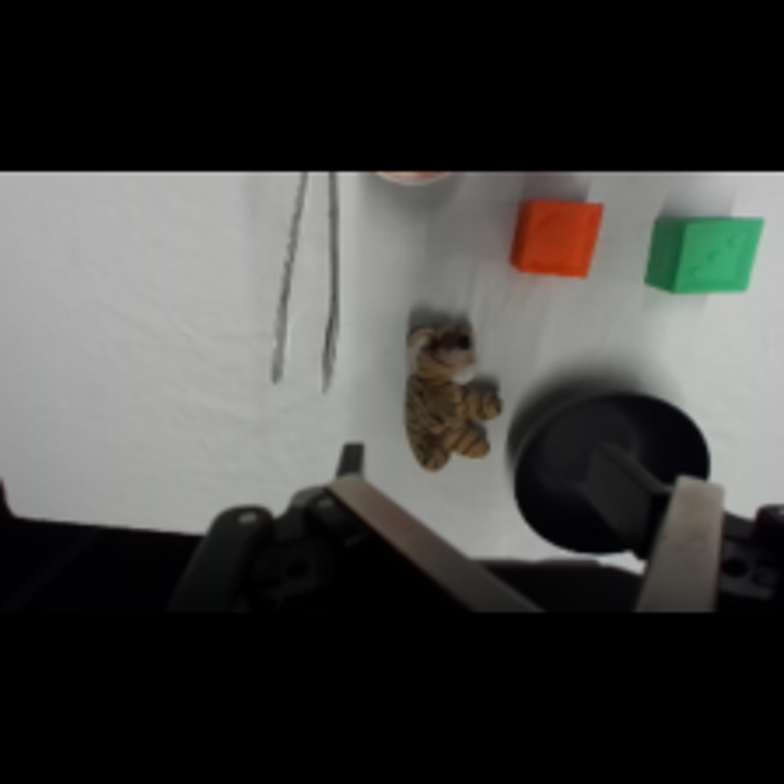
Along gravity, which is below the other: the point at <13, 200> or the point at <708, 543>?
It's the point at <13, 200>.
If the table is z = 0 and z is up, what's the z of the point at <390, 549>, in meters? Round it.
It's 0.34 metres up.
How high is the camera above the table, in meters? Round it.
It's 0.41 metres up.
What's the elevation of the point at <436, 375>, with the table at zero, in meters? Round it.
Its height is 0.04 metres.
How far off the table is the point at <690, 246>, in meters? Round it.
Its height is 0.05 metres.
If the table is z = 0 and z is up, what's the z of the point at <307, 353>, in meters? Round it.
Its height is 0.00 metres.
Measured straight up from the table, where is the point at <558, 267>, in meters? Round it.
Its height is 0.05 metres.
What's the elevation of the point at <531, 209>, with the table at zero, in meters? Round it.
Its height is 0.05 metres.
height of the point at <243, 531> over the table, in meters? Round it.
It's 0.33 metres up.
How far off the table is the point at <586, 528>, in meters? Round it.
It's 0.03 metres up.
